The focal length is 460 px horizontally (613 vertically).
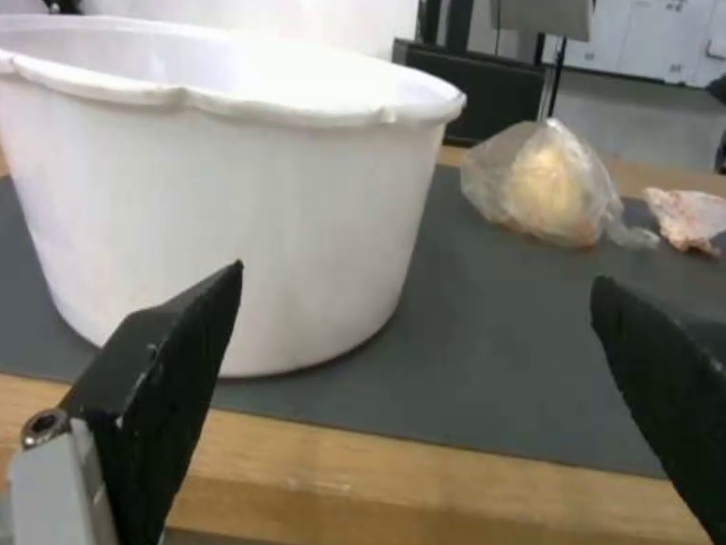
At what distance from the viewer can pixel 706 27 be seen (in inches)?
101.97

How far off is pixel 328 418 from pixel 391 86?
18.0 centimetres

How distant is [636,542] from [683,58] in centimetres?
321.2

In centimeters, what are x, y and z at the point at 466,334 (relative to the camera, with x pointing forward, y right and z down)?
(25.2, 5.8, 2.6)

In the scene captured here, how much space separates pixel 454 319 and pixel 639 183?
1.575 feet

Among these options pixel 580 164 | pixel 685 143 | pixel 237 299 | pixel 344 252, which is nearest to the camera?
pixel 237 299

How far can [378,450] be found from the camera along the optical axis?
0.183 meters

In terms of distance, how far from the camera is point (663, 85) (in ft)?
8.805

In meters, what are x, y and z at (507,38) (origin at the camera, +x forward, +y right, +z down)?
(2.751, 0.876, -1.056)

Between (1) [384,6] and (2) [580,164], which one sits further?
(1) [384,6]

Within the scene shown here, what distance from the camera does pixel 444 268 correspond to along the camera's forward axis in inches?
12.28

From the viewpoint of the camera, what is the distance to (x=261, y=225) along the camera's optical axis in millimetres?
163

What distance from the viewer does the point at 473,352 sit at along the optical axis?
0.783 ft

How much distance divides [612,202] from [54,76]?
38.0cm

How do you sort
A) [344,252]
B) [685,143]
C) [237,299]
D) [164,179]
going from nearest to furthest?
[237,299] < [164,179] < [344,252] < [685,143]

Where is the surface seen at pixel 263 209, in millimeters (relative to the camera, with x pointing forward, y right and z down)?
(160, -34, -16)

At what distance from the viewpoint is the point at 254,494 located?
0.168 meters

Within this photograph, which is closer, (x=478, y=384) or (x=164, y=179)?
(x=164, y=179)

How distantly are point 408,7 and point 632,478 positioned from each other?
0.667 metres

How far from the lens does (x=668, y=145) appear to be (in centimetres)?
293.0

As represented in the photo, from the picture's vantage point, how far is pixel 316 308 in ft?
0.622

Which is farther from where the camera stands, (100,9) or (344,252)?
(100,9)

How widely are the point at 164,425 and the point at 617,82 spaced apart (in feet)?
10.926
